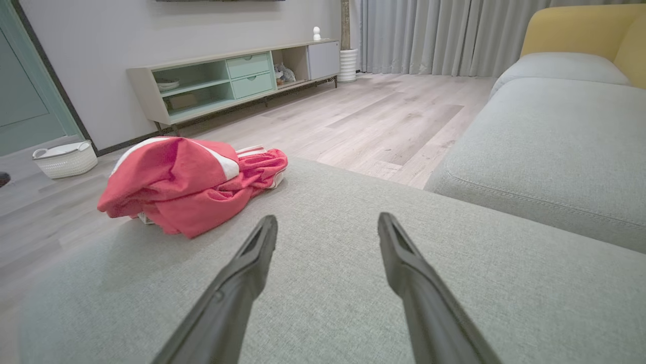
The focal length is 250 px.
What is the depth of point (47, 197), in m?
1.41
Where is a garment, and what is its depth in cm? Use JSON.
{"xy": [187, 182], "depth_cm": 29.9}
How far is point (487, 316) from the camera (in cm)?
20.6
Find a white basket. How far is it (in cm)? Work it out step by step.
Pixel: (66, 158)
Edges: (62, 144), (68, 177)
Size in pixels = √((68 - 62)² + (177 - 144)²) = 34 px
Real size ≈ 21.8 cm
Distance from the camera = focal length · real size / size in pixels = 250 · 21.8 / 34 = 160.3 cm
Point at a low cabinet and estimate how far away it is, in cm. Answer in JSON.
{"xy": [238, 81], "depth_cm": 202.8}
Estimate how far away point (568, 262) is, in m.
0.25
